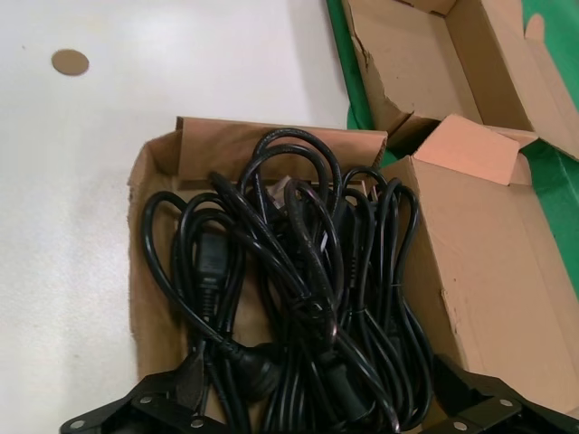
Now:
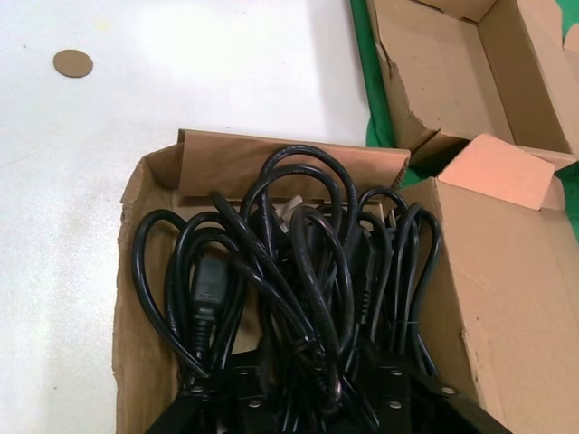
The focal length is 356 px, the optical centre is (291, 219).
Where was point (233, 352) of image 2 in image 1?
[236, 317]
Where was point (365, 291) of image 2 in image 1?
[353, 257]
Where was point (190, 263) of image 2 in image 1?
[192, 240]
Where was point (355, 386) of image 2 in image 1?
[348, 333]
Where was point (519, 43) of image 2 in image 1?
[483, 33]
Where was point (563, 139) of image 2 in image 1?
[525, 119]
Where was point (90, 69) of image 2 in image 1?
[87, 67]
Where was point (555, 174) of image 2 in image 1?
[521, 151]
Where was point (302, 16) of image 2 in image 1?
[282, 13]
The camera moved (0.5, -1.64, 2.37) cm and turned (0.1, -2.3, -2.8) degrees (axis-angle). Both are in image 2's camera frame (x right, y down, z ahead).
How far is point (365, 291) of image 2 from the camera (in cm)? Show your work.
In image 1: (353, 257)
Lens distortion: small
Without the rotation = (353, 257) rotated by (-0.1, 2.3, 2.8) degrees = (366, 261)
Shift in y = 261 - 291 = -30 px
Pixels from centre = 261 - 219 = 42 px
Depth = (focal length * move down - pixels from centre * move ahead) / shift = (356 * (-1.64) - 42 * 2.37) / (-30) = (-583.84 - 99.54) / (-30) = -683.38 / (-30) = 22.8 cm
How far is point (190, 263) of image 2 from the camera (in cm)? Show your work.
In image 1: (192, 240)
Lens distortion: small
Without the rotation = (192, 240) rotated by (-0.1, 2.3, 2.8) degrees = (206, 236)
Shift in y = 236 - 263 = -27 px
Pixels from centre = 236 - 219 = 17 px
Depth = (focal length * move down - pixels from centre * move ahead) / shift = (356 * (-1.64) - 17 * 2.37) / (-27) = (-583.84 - 40.29) / (-27) = -624.13 / (-27) = 23.1 cm
